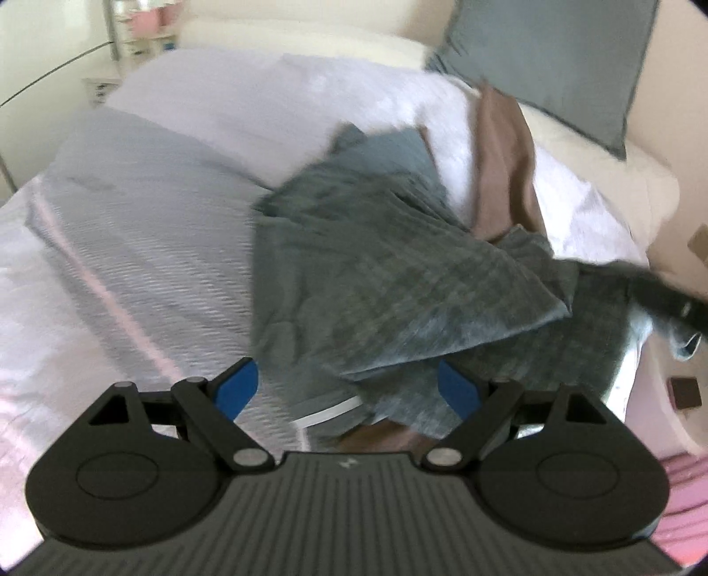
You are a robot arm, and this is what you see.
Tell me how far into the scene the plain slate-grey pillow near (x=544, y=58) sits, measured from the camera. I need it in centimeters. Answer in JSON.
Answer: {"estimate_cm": 39.2}
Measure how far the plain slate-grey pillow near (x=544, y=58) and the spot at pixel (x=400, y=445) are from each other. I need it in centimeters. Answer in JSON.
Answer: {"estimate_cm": 62.2}
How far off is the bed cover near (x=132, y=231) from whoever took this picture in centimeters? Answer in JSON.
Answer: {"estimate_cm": 43.6}
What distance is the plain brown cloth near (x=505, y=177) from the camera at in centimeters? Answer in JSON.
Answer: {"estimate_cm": 35.4}
